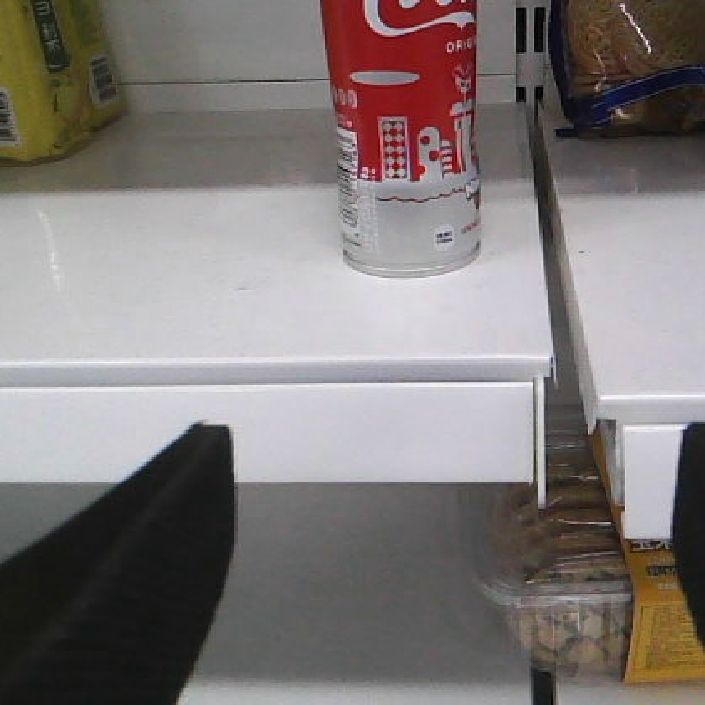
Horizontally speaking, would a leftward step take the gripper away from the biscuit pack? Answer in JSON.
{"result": false}
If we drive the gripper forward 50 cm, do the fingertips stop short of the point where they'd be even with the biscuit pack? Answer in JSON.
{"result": false}
